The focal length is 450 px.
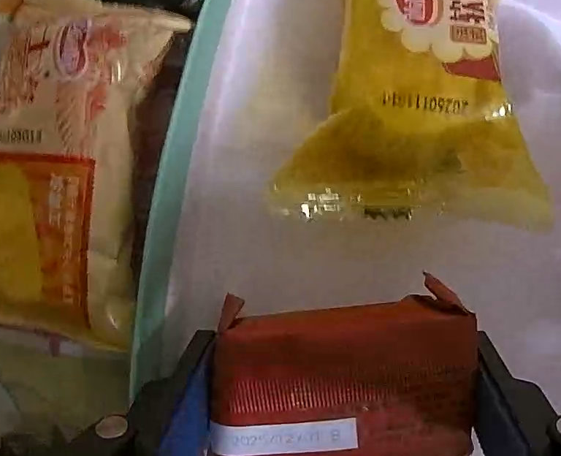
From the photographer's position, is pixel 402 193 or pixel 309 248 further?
pixel 309 248

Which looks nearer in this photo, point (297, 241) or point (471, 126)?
point (471, 126)

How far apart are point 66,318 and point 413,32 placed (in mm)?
109

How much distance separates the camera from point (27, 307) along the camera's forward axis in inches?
3.95

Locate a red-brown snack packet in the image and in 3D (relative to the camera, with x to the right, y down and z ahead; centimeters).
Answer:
[340,399], at (1.3, 3.9, 9.7)

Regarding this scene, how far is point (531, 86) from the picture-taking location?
0.150 m

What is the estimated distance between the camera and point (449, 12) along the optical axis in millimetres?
94

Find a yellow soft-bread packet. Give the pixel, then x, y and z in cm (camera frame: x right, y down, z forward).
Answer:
(413, 74), at (3.0, -3.5, 9.4)

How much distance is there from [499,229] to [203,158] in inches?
3.97

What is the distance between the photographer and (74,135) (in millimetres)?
99

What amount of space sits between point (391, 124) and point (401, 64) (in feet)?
0.047

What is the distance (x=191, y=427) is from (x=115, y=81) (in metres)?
0.082

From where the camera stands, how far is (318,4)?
0.142 meters

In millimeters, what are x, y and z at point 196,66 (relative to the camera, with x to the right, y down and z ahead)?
(-22, -41, 109)

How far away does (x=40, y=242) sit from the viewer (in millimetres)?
99

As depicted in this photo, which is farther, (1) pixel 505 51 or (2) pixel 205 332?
(1) pixel 505 51

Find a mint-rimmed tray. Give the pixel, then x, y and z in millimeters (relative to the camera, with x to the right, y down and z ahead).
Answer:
[242,234], at (-11, 2, 134)

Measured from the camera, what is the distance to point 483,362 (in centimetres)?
9.3

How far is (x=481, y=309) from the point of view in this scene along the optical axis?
0.137 m

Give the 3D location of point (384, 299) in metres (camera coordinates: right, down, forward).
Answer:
(0.032, 0.022, 0.134)
